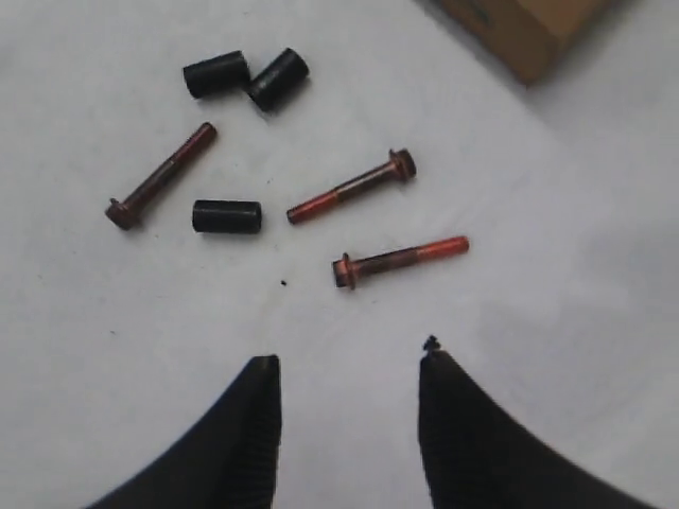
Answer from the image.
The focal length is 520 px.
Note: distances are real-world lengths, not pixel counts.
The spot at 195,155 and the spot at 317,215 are 7.8cm apart.
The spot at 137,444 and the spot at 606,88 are 32.7cm apart.
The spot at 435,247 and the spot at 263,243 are 9.6cm apart.
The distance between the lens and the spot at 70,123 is 30.4cm.
